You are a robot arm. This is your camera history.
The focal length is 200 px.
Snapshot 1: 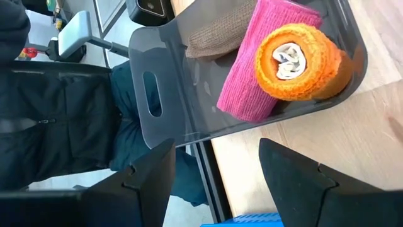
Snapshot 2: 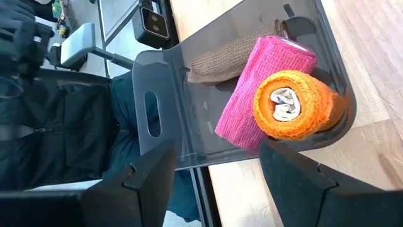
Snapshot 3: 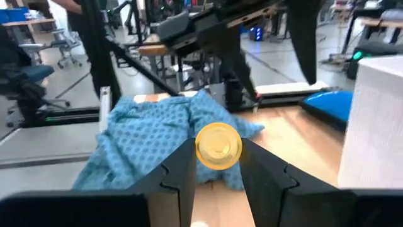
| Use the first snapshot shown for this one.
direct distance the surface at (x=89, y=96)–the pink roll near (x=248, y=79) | 27 in. |
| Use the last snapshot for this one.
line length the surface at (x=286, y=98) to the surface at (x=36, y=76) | 110 in. |
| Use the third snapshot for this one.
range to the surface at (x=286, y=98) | 26 in. |
